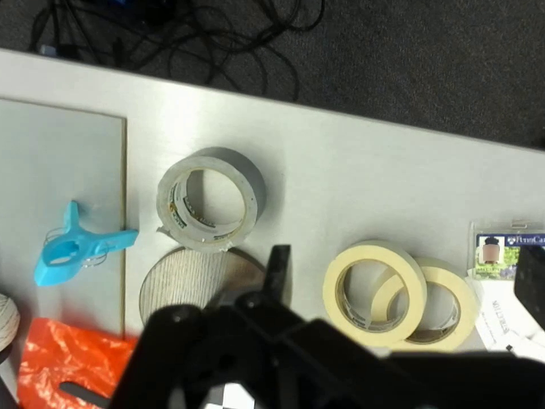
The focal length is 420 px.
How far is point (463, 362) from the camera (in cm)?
9.4
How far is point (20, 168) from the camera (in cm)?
47.1
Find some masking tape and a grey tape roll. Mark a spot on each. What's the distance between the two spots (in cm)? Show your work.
Masking tape: pixel (376, 334), depth ≈ 45.6 cm
Grey tape roll: pixel (204, 236), depth ≈ 44.5 cm
Gap across the image ≈ 21.4 cm
Depth gap = 45.6 − 44.5 = 1.1 cm
Distance = √(gap across the image² + depth gap²) = √(21.4² + 1.1²) = 21.4 cm
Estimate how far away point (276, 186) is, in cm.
46.4
